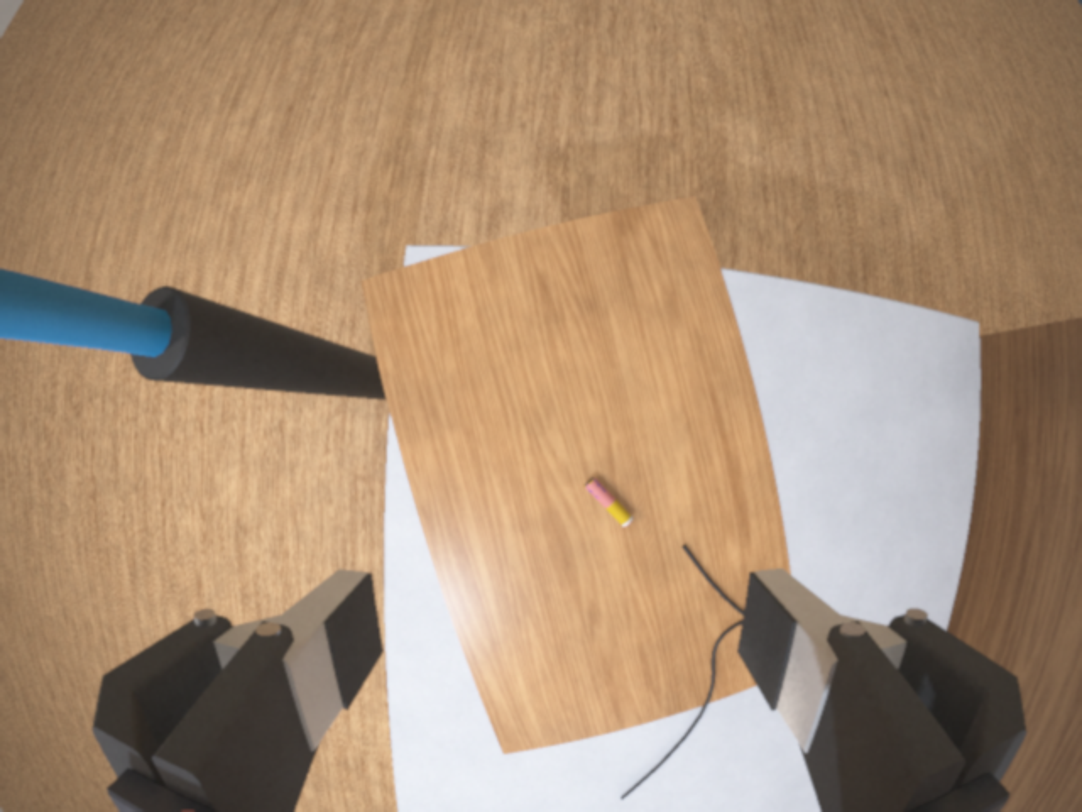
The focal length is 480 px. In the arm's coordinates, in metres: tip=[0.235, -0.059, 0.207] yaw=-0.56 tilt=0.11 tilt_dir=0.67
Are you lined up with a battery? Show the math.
Battery: at (609, 501)
Spot straight below the gripper: (548, 475)
Gap right in the image: about 0.045 m
Gap up in the image: about -0.019 m
Image right, in the arm's axes = (cos(yaw), sin(yaw)) = (cos(-0.56), sin(-0.56)) = (0.847, -0.531)
Image up, in the arm's axes = (-sin(yaw), cos(yaw)) = (0.531, 0.847)
Move = gap right * image right + gap up * image up = 0.045 * (0.847, -0.531) + (-0.019) * (0.531, 0.847) = (0.028, -0.040) m
New position = tip + move = (0.235, -0.059) + (0.028, -0.040) = (0.263, -0.099) m
Length of the move = sqrt(0.028^2 + (-0.040)^2) = 0.049 m
Lined up (within 0.02 m)? 0.049 >= 0.02, so no
